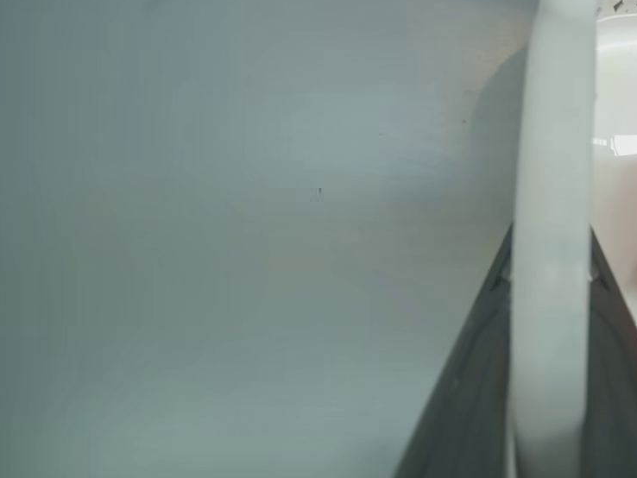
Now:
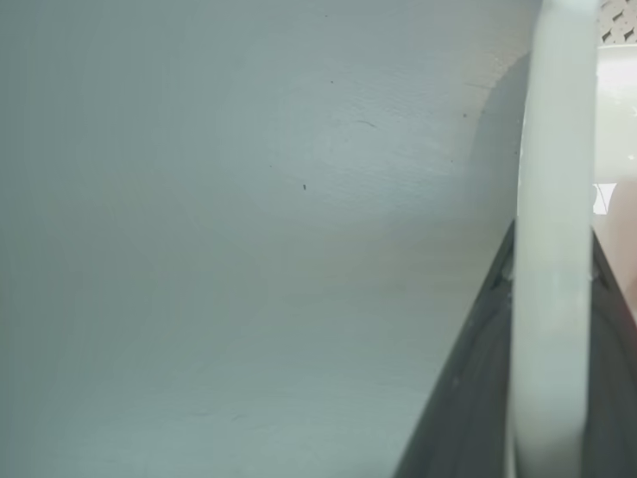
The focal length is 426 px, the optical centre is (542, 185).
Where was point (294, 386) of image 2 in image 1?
[310, 368]
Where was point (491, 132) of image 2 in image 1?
[493, 114]
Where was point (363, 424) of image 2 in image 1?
[379, 401]
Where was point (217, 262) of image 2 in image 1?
[227, 253]
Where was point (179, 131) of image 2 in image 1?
[177, 124]
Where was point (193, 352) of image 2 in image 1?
[210, 338]
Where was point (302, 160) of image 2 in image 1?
[303, 149]
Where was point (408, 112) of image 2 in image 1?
[407, 97]
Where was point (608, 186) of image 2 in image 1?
[614, 167]
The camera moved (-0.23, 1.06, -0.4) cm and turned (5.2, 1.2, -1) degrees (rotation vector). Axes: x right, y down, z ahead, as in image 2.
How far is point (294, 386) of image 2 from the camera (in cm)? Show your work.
Same point in image 1: (310, 368)
Lens distortion: small
With the camera's turn undone = (310, 368) rotated by (-5.2, -1.2, 1) degrees = (284, 414)
Shift in y = 414 - 386 = 28 px
Pixels from centre = 414 - 185 = 229 px
Depth = (focal length × move down - pixels from centre × move ahead) / shift = (426 × 1.06 - 229 × (-0.4)) / 28 = (451.56 - (-91.6)) / 28 = 543.16 / 28 = 19.4 cm
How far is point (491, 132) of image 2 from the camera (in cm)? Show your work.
Same point in image 1: (493, 114)
Lens distortion: small
With the camera's turn undone = (493, 114) rotated by (-5.2, -1.2, 1) degrees = (485, 152)
Shift in y = 152 - 132 = 20 px
Pixels from centre = 152 - 185 = -33 px
Depth = (focal length × move down - pixels from centre × move ahead) / shift = (426 × 1.06 - (-33) × (-0.4)) / 20 = (451.56 - 13.2) / 20 = 438.36 / 20 = 21.9 cm
